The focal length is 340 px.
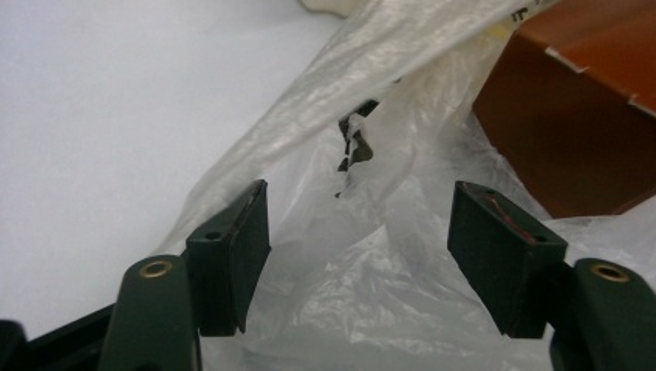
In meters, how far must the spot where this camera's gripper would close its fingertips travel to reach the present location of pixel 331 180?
0.013

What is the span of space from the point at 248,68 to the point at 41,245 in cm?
10.9

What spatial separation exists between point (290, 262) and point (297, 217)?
0.050ft

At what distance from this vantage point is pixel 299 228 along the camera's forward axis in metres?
0.107

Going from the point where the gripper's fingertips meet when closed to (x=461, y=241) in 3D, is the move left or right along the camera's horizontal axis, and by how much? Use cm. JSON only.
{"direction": "right", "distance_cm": 2.6}

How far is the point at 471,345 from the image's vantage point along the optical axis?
89 millimetres

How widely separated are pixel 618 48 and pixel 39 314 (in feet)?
0.606

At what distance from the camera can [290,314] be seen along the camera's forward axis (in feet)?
0.306

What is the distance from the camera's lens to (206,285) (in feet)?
0.219

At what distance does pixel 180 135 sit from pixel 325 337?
0.101 m

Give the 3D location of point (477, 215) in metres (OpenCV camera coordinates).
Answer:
(0.037, 0.007, 0.083)

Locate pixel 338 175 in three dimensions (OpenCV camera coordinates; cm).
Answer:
(0.3, -0.4, 12.0)

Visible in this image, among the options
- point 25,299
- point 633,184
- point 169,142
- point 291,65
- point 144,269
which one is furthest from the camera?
point 291,65

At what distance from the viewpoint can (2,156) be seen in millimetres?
134

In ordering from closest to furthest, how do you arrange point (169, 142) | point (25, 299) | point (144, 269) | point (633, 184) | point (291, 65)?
point (144, 269), point (633, 184), point (25, 299), point (169, 142), point (291, 65)

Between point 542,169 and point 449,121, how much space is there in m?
0.040

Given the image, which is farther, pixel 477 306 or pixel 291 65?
pixel 291 65

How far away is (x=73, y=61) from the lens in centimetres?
16.5

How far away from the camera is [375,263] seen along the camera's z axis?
0.327 feet

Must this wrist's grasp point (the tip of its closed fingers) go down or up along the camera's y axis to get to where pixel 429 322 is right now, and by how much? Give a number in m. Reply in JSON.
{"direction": "down", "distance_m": 0.030}

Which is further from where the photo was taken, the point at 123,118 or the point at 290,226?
the point at 123,118

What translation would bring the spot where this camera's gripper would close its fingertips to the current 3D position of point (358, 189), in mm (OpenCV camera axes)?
(1, -6, 2)

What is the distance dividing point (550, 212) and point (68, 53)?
22.1cm

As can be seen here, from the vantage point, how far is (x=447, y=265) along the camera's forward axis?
0.322ft

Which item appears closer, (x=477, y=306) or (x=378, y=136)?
(x=477, y=306)

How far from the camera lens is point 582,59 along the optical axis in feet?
0.284

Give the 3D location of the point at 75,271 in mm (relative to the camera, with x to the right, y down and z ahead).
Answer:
(-84, 29, 111)
